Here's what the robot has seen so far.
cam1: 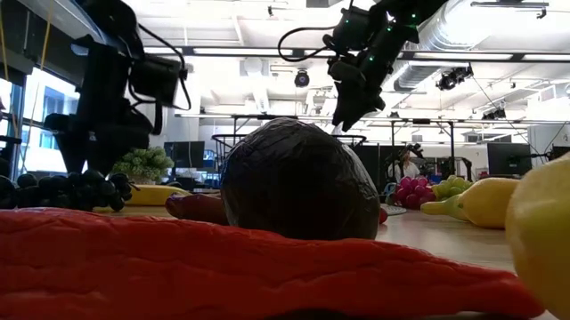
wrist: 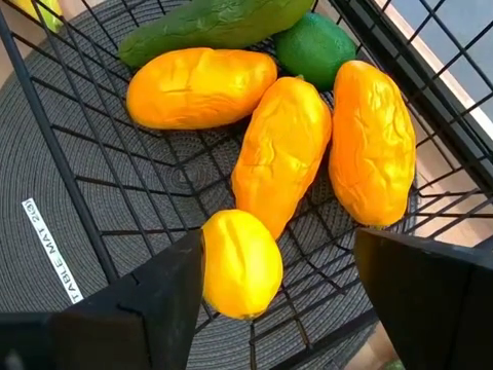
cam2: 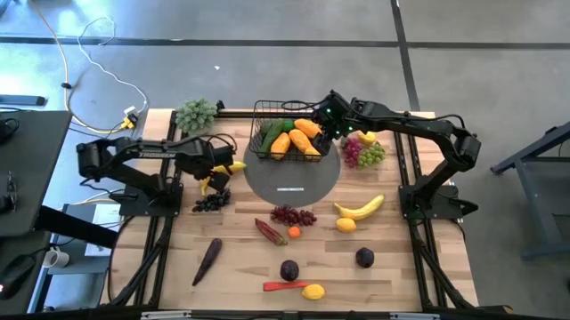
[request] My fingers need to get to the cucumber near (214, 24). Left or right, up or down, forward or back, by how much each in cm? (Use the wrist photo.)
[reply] left: 3.7cm / up: 8.1cm / forward: 16.9cm
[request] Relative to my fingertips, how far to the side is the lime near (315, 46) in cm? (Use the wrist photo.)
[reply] right: 3.6cm
